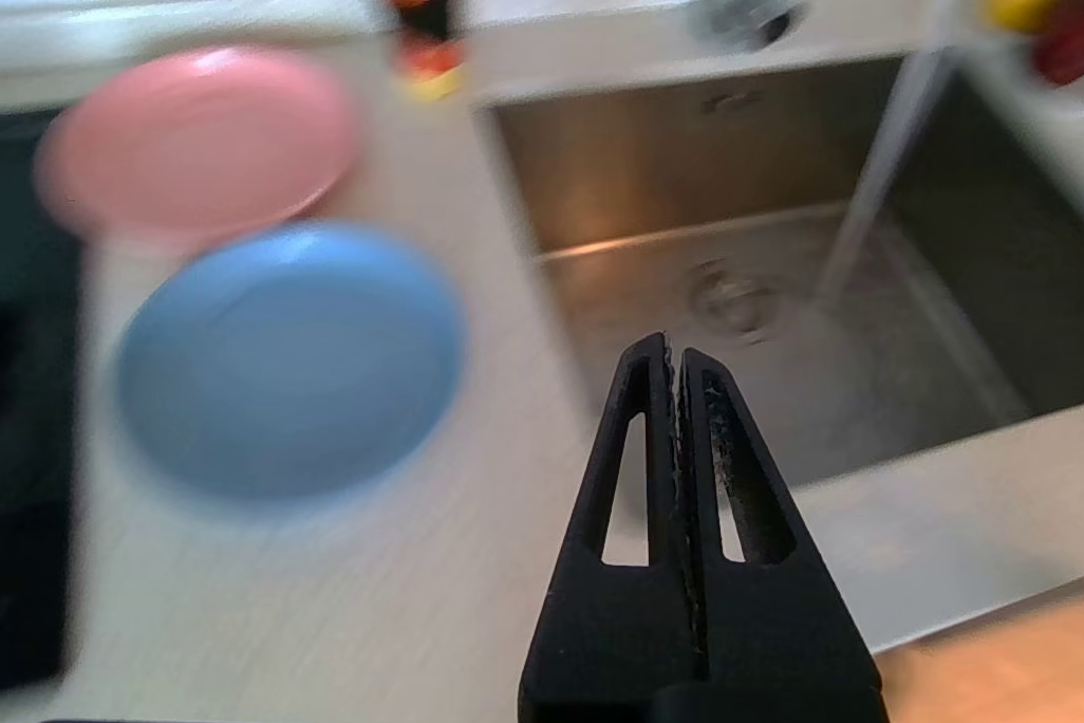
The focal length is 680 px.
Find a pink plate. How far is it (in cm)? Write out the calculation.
Position in the image: (201, 136)
Edge pixels: (42, 199), (350, 98)
Span in pixels = √((350 − 42)² + (199 − 98)²) = 324 px
Actual span ≈ 22.5 cm
Depth = focal length × actual span / span in pixels = 680 × 22.5 / 324 = 47.2 cm
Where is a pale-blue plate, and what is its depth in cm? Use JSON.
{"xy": [287, 354], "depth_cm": 43.8}
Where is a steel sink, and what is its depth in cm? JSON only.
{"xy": [1032, 265], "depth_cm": 65.4}
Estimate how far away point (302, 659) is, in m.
0.35
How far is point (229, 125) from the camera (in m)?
0.53
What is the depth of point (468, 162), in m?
0.54
